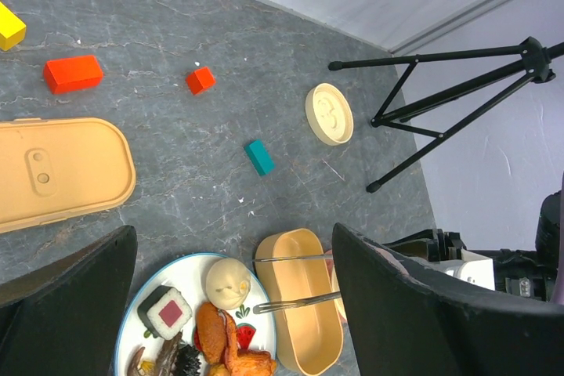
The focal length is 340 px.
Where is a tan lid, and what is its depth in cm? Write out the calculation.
Pixel: (2, 176)
Edge pixels: (10, 122), (29, 225)
Apparent size = sqrt((29 - 10)^2 + (225 - 122)^2) = 105 px
Physical size ≈ 9.9 cm
Distance = focal length * physical size / apparent size = 340 * 9.9 / 105 = 32.1 cm
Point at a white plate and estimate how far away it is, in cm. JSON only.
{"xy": [182, 274], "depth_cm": 38.5}
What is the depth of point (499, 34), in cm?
75.5
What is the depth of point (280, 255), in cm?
49.1
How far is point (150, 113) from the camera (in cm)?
41.8
